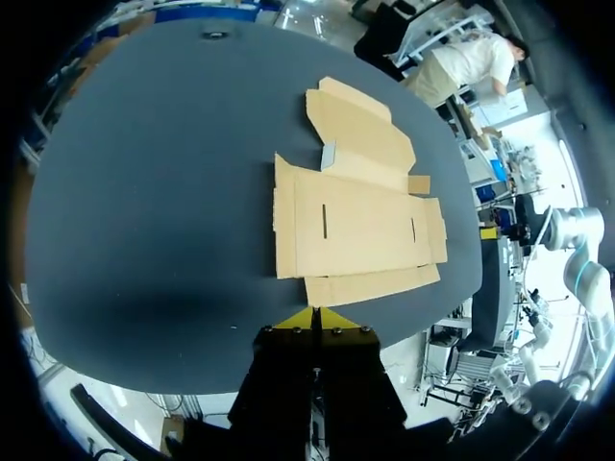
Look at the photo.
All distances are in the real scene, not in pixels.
Point (250, 219) lies at a distance from point (477, 182) of about 2.47 metres.
Of point (250, 219) and point (477, 182), the shallower in depth is point (250, 219).
Seen from the camera, of point (396, 358) and point (308, 335) the further one is point (396, 358).
Looking through the camera, point (211, 152) is about 0.20 metres away.
Straight-line distance, point (211, 152) to point (356, 296): 0.25 metres.
